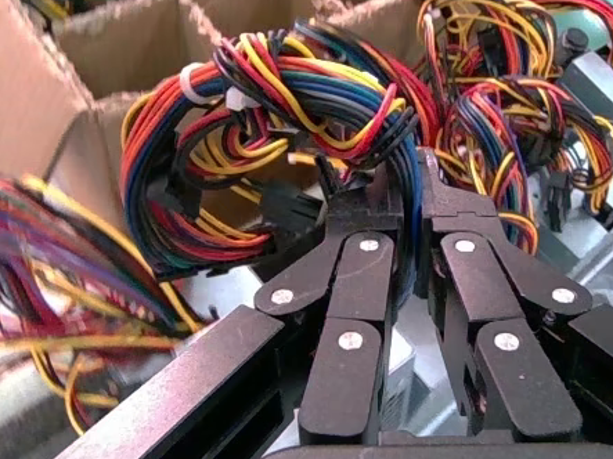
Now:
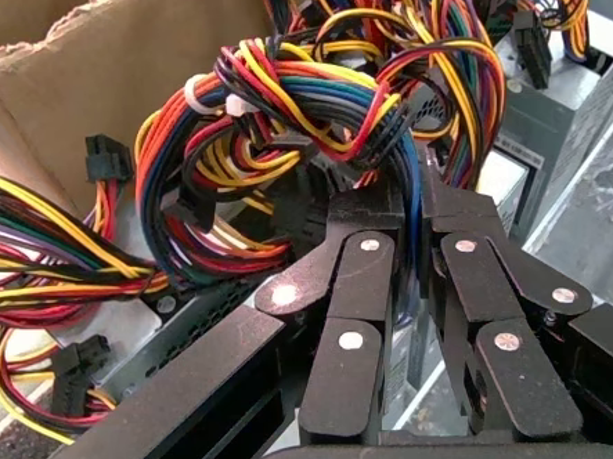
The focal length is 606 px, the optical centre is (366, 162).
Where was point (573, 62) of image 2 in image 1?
[587, 214]
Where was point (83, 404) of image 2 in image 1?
hidden
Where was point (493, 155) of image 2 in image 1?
hidden
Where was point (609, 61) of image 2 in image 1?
out of view
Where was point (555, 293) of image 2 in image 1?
on the gripper
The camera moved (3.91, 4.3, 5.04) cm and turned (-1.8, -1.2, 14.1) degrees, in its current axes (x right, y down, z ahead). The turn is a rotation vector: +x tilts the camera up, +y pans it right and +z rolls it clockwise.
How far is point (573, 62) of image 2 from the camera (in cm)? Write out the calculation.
In image 1: (587, 214)
Lens distortion: small
Corrected for the turn = (587, 214) rotated by (1.8, 1.2, -14.1) degrees = (605, 138)
Disparity in y = 138 − 62 = 76 px
Pixels from centre = 138 − 162 = -24 px
Depth = (focal length × move down − pixels from centre × move ahead) ÷ disparity = (606 × 4.3 − (-24) × 5.04) ÷ 76 = (2605.8 − (-120.96)) ÷ 76 = 2726.76 ÷ 76 = 35.9 cm
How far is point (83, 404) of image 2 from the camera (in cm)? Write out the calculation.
In image 1: hidden, so can't triangulate
Depth by eye ≈ 23.2 cm
